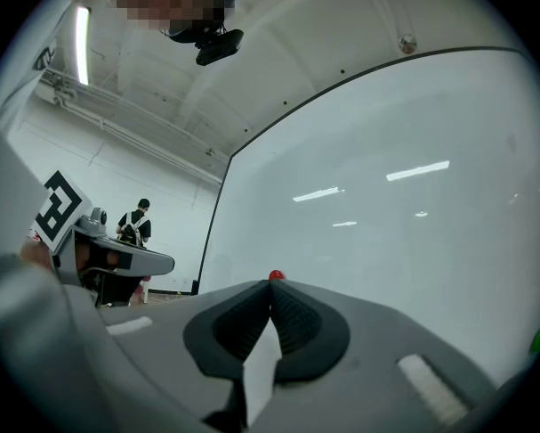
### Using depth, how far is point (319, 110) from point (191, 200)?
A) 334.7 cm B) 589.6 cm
A) 334.7 cm

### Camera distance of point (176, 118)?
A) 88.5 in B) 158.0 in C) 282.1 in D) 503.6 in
A) 88.5 in

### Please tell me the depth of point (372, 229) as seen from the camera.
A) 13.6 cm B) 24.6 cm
A) 13.6 cm

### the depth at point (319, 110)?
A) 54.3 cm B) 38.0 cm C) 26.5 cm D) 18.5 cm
C) 26.5 cm

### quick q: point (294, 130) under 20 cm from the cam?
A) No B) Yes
A) No

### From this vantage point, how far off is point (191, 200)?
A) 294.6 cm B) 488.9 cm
A) 294.6 cm

